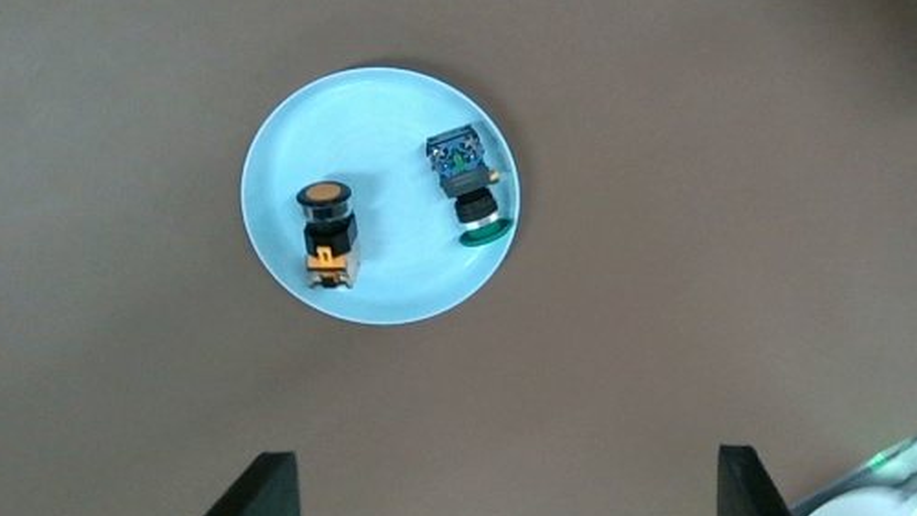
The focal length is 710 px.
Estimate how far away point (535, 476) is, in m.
0.60
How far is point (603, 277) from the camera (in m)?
0.55
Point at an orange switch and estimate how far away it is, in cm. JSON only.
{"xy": [326, 233], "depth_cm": 46.5}
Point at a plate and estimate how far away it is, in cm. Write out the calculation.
Location: (383, 125)
Edge pixels: (240, 196), (520, 196)
Size in the image = 520 - 240 = 280 px
Actual size ~ 18.6 cm
Depth = focal length * actual size / size in the image = 710 * 18.6 / 280 = 47.2 cm
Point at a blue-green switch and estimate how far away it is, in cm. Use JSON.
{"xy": [465, 183], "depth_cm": 47.4}
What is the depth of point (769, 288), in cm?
57.6
